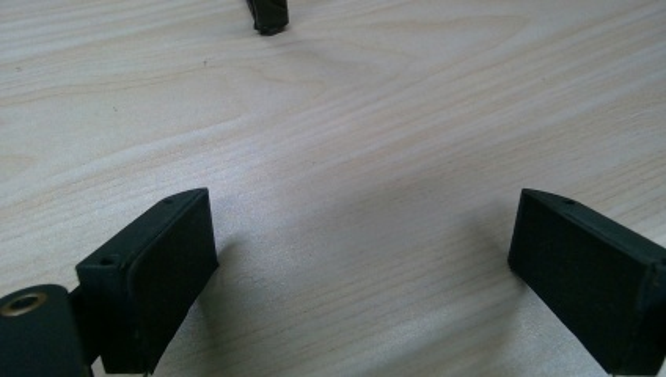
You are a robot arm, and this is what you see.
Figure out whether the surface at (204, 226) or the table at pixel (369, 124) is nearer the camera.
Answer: The surface at (204, 226).
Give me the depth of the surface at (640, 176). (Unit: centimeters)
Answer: 12.7 centimeters.
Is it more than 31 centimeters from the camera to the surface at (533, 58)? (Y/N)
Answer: N.
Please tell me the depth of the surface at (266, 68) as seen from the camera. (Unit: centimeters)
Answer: 14.7 centimeters.
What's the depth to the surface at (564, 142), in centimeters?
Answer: 13.4 centimeters.
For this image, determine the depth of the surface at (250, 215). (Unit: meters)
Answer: 0.115 meters.
